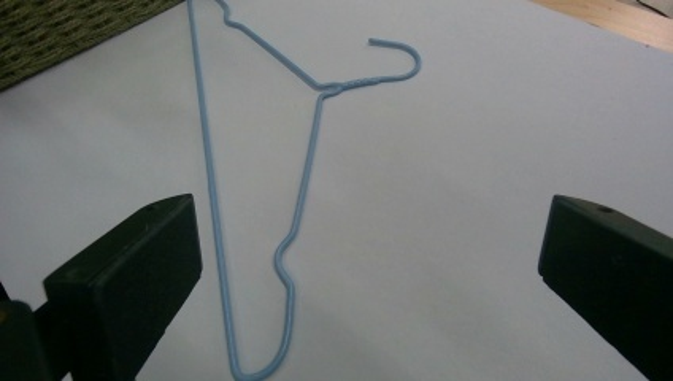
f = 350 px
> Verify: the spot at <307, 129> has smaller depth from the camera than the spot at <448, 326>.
no
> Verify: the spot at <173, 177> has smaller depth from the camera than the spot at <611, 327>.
no
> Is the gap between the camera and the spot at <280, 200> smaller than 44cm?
yes
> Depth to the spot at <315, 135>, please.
approximately 27.3cm
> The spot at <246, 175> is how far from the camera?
approximately 25.7cm
